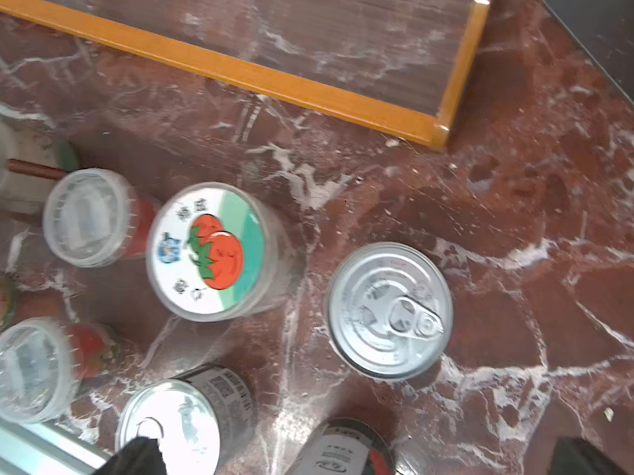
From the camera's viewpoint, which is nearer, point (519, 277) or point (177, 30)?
point (519, 277)

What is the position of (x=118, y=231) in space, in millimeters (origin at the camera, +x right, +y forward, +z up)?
(-143, 317, 5)

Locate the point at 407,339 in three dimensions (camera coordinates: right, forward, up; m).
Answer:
(0.054, 0.239, -0.055)

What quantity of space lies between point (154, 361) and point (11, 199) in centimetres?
16.7

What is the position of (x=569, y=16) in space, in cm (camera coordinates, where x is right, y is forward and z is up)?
(20.0, 29.9, 16.4)

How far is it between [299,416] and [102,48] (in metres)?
0.369

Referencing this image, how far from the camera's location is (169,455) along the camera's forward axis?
296mm

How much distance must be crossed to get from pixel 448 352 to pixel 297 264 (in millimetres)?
131

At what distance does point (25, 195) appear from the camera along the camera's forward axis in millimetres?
363

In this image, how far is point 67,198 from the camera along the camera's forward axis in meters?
0.331

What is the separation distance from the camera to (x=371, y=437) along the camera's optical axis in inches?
11.75

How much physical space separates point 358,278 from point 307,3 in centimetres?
24.6

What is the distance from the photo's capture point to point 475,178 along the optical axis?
12.26 inches

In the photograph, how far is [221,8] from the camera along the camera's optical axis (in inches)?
15.04

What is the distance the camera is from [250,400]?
33.7 cm

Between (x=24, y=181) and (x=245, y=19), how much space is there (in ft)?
0.735

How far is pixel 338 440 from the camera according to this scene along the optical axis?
27.9cm

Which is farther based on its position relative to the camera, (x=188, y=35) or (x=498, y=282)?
(x=188, y=35)

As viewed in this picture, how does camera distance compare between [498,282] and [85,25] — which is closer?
[498,282]

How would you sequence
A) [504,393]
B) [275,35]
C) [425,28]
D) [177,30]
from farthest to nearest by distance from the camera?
[177,30]
[275,35]
[425,28]
[504,393]

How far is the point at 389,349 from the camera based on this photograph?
0.241 metres

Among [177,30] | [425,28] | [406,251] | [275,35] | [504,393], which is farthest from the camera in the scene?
[177,30]

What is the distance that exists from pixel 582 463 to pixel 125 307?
0.374 meters
